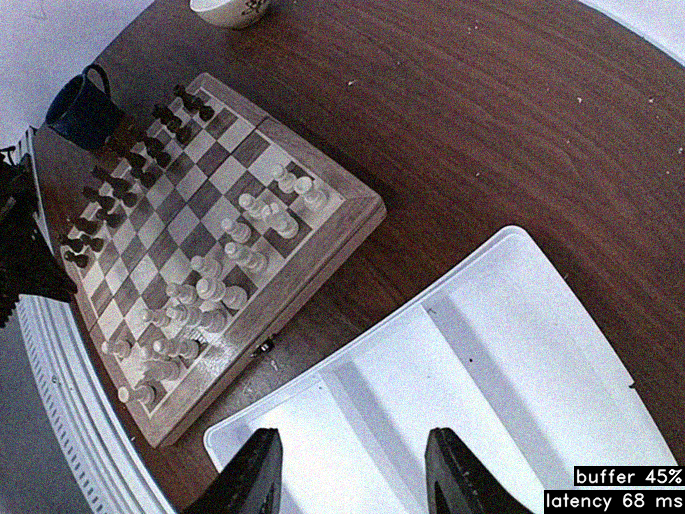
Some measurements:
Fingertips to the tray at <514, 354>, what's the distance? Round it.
about 18 cm

